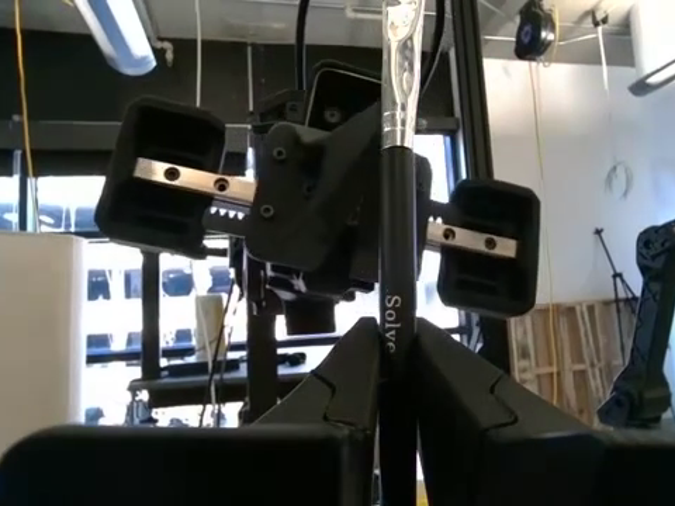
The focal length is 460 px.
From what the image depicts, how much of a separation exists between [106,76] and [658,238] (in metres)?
3.470

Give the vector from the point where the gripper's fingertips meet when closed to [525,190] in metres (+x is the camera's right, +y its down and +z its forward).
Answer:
(0.078, -0.050, 0.107)

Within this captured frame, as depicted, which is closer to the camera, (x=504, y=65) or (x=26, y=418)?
(x=26, y=418)

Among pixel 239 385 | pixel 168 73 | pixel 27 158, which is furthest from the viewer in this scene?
pixel 168 73

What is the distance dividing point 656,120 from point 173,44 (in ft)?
11.955

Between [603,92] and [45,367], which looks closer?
[45,367]

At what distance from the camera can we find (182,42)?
333.2cm

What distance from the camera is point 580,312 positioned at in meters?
3.432

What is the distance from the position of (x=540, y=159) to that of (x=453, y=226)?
3690 mm

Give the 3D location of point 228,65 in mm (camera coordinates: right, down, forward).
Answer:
(-803, -1387, 3383)

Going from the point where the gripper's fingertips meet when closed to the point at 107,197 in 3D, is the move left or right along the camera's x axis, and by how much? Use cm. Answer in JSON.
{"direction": "left", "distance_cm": 10.2}

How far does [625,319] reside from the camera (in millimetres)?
3473

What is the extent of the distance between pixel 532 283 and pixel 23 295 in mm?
519

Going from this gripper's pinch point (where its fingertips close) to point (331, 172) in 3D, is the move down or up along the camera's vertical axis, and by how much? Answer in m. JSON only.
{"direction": "up", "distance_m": 0.049}

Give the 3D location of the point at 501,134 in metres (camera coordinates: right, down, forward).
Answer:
(1.265, -0.915, 3.479)

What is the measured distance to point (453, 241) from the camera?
8.14 inches

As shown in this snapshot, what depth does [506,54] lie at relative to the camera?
347.7 centimetres

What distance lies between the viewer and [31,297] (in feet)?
1.638

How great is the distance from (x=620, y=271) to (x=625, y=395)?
10.652 feet

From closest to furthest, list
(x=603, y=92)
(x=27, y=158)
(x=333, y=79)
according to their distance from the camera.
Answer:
(x=333, y=79), (x=27, y=158), (x=603, y=92)

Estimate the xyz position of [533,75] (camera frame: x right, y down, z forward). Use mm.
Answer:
(1546, -1400, 3540)

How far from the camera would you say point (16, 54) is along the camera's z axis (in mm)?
3075

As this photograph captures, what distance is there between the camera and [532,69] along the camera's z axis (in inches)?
139.45

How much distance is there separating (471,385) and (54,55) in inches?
153.12

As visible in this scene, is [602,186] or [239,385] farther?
[602,186]

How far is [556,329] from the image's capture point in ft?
11.128

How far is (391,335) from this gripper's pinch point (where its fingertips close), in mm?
14
